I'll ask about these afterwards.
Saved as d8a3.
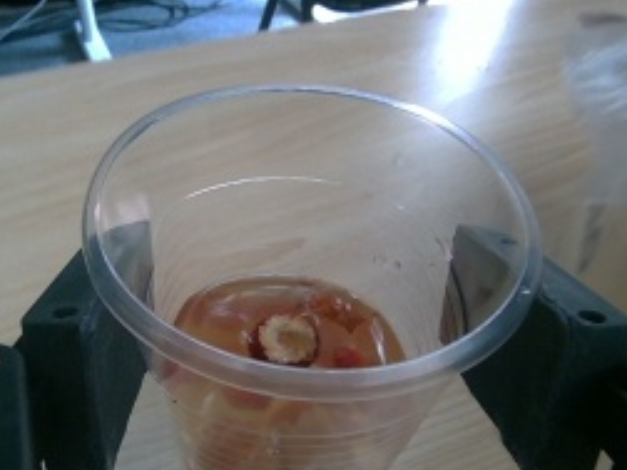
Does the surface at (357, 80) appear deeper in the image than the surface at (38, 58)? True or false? false
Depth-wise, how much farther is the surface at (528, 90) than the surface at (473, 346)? Close to 27.2 cm.
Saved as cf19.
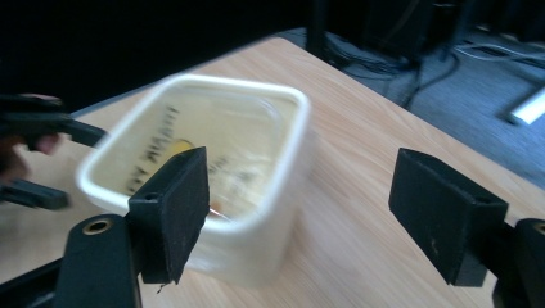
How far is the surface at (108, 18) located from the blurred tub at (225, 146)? Approximately 69.5 cm.
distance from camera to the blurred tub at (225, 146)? 35.8 cm or so.
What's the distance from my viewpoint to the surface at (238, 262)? Roughly 23.1 cm from the viewpoint.
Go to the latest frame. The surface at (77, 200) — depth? 37.9 cm.
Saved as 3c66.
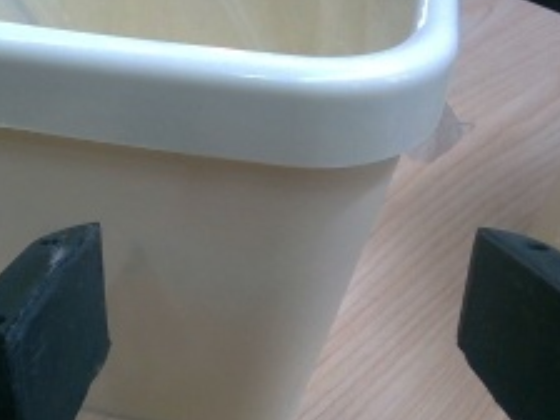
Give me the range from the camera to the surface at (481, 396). I'd say 21.8 cm.
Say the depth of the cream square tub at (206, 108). About 9.2 cm from the camera.
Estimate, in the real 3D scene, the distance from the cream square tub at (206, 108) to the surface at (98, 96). I'd say 1.9 cm.
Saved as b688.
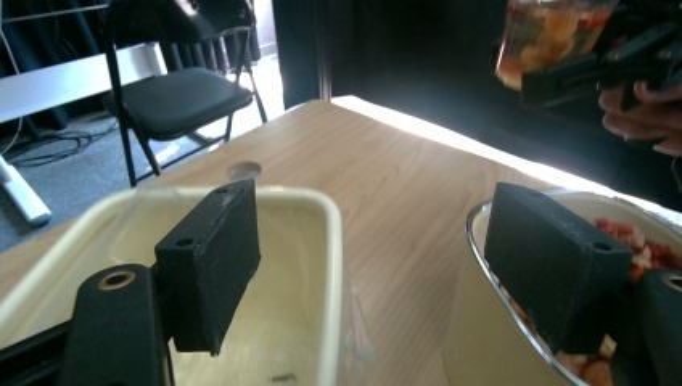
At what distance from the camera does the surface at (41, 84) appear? Approximately 142.0 cm.
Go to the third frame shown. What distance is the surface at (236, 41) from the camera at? The camera is 24.1 cm from the surface at (236, 41).
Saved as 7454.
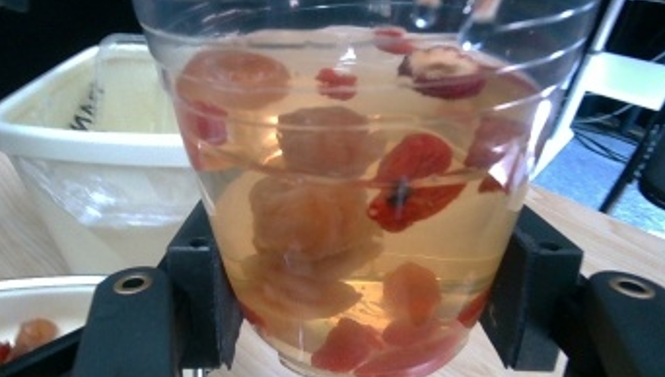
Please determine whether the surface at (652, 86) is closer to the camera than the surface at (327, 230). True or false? false
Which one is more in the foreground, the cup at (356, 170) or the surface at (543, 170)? The cup at (356, 170), I think.
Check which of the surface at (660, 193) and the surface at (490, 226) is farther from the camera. The surface at (660, 193) is deeper.
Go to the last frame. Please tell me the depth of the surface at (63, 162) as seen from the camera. About 23.6 cm from the camera.
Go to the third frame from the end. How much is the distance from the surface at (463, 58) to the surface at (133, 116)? approx 38.5 cm
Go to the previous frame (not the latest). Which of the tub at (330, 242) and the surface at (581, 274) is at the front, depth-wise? The surface at (581, 274) sits closer.
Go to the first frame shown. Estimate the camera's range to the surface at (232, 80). The camera is 32.3 cm from the surface at (232, 80).
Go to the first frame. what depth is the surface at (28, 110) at Around 28.4 cm.
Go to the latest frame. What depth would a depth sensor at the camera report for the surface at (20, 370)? The camera is 5.8 cm from the surface at (20, 370).
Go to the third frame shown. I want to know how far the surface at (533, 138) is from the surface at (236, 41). Looks like 21.6 cm.
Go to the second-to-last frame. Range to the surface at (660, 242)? 22.7 cm.
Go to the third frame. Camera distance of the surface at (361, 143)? Roughly 9.7 cm from the viewpoint.
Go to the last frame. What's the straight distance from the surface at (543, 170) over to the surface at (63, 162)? Straight line: 169.3 cm.
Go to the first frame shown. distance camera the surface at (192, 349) It's about 6.4 cm away.
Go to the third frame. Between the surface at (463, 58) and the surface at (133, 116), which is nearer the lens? Closer: the surface at (133, 116)
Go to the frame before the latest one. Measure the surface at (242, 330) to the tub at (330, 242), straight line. It's about 16.3 cm.
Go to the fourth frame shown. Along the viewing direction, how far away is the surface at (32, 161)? That's 157.5 cm.
